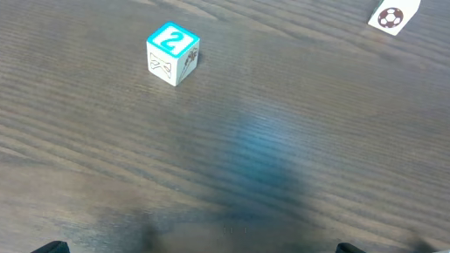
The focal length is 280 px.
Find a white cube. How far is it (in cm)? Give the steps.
Pixel: (172, 44)
Endpoints: (148, 38), (195, 67)
Apparent size = √((195 − 148)² + (67 − 38)²) = 55 px
True size ≈ 4.3 cm
Depth = focal length × true size / apparent size = 280 × 4.3 / 55 = 21.9 cm
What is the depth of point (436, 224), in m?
0.196
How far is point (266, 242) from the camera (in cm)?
17.9
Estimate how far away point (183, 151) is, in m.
0.203
